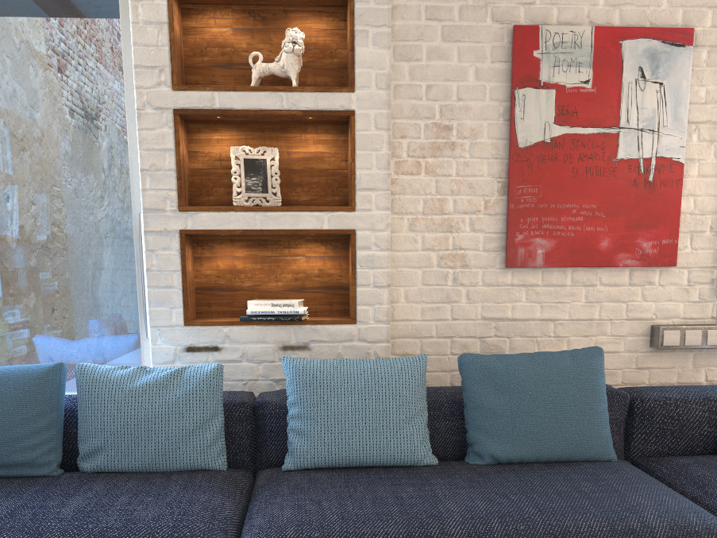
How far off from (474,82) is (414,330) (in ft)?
3.39

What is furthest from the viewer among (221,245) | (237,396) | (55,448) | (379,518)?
(221,245)

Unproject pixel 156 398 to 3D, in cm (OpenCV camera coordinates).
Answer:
(-70, 44, 236)

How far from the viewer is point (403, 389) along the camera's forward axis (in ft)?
7.85

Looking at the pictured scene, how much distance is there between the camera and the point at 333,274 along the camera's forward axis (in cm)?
296

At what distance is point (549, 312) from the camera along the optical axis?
9.92ft

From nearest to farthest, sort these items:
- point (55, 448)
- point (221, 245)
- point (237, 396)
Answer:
point (55, 448)
point (237, 396)
point (221, 245)

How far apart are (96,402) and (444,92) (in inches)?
71.8

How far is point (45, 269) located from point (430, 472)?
1853mm

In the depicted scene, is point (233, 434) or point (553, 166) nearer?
point (233, 434)

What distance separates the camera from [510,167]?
9.76 ft

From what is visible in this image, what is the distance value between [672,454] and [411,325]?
3.81 ft

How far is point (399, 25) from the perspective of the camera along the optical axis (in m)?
2.98

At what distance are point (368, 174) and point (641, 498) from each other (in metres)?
1.55

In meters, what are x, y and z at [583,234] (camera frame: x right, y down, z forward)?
(0.95, -0.14, 3.00)

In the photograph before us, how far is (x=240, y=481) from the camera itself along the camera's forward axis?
7.54ft

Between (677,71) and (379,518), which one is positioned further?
(677,71)

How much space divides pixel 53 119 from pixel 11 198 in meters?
0.37

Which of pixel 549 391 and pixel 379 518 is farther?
pixel 549 391

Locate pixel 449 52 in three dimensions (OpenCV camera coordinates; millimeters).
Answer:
(365, -853, 2991)

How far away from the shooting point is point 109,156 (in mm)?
2999

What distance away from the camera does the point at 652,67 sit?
9.88ft

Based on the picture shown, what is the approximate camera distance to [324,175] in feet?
9.70
